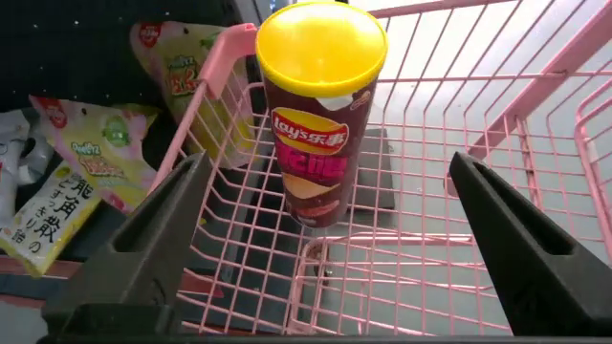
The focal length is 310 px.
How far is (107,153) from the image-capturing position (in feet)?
1.102

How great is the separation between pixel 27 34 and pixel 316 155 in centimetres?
55.3

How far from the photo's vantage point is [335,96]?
0.508ft

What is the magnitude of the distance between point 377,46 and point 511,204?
10.1 centimetres

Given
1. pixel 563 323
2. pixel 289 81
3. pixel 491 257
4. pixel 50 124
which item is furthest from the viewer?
pixel 50 124

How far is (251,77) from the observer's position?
403 millimetres

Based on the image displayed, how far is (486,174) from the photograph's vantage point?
0.347ft

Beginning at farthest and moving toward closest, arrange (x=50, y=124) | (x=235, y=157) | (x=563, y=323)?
(x=235, y=157) → (x=50, y=124) → (x=563, y=323)

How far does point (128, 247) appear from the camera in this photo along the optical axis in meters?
0.080

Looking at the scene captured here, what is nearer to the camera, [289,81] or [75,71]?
[289,81]

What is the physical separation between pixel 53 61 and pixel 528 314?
0.692 meters

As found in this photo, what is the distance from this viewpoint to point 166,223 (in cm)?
8.4

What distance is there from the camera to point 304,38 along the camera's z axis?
0.161 m

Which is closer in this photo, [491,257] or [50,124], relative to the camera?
[491,257]

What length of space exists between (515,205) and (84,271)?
0.113 metres

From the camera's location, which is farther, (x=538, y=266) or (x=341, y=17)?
(x=341, y=17)

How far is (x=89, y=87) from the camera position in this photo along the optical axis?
22.40 inches

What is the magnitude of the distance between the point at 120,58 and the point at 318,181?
439mm

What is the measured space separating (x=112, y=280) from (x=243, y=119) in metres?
0.375

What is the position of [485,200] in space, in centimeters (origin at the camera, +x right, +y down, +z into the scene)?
(5.6, 0.8, 9.7)

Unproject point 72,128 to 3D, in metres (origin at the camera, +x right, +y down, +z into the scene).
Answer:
(-0.261, -0.051, 0.353)

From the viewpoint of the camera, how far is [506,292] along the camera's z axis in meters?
0.087

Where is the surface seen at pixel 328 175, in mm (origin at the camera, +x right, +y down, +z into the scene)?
(17, 1, 230)
